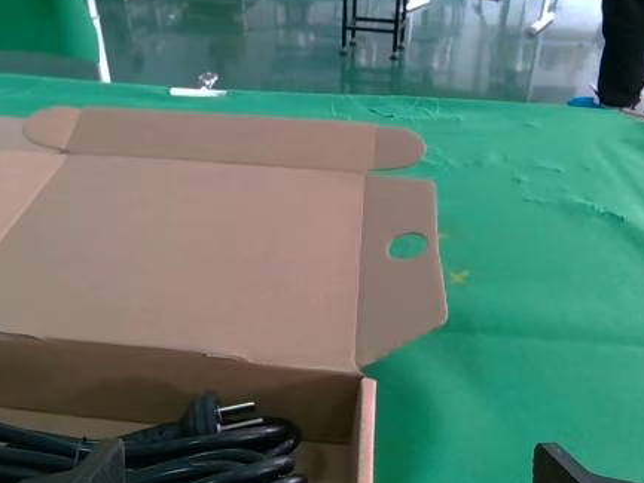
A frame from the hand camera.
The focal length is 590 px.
Of the two, pixel 280,196 and pixel 36,424, the one nearest the camera is pixel 36,424.
The Euclidean distance from pixel 24,67 to pixel 341,292 measures 294.4 centimetres.
Between pixel 36,424 and pixel 387,52, the distance is 296.7 centimetres.
